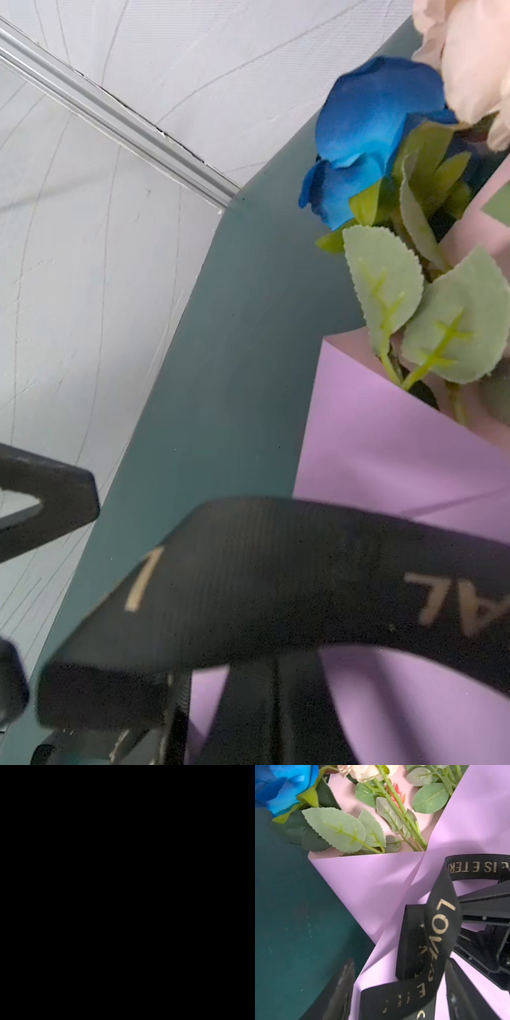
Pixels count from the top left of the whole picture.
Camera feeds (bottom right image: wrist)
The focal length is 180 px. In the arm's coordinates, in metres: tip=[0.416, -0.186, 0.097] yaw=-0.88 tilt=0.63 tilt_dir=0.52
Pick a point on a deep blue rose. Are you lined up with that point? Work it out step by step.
Deep blue rose: at (278, 770)
Spot straight below the gripper: (389, 942)
Offset right in the image ~ -0.090 m
Offset up in the image ~ 0.129 m
Image right, in the arm's axes = (cos(yaw), sin(yaw)) = (cos(-0.88), sin(-0.88)) = (0.637, -0.771)
Image up, in the arm's axes = (-sin(yaw), cos(yaw)) = (0.771, 0.637)
Move = offset right * image right + offset up * image up = -0.090 * (0.637, -0.771) + 0.129 * (0.771, 0.637) = (0.042, 0.152) m
Target = tip + move = (0.416, -0.186) + (0.042, 0.152) = (0.458, -0.034) m
Distance to move = sqrt(0.042**2 + 0.152**2) = 0.158 m
Lined up (within 0.02 m)? 0.158 >= 0.02, so no
